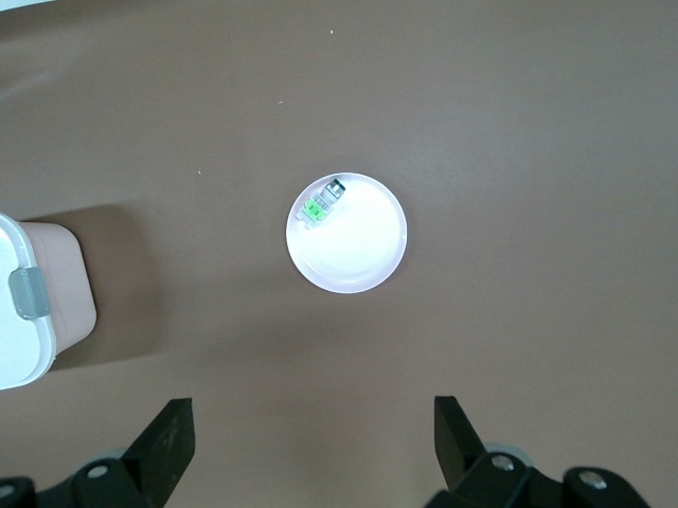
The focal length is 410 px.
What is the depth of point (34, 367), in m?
0.54
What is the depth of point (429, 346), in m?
0.66
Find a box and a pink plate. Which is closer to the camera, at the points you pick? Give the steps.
Box: at (27, 307), depth: about 51.9 cm
Pink plate: at (360, 249), depth: about 64.4 cm
Comparison: 51.9 < 64.4
Closer: box
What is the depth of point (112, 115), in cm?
64.2
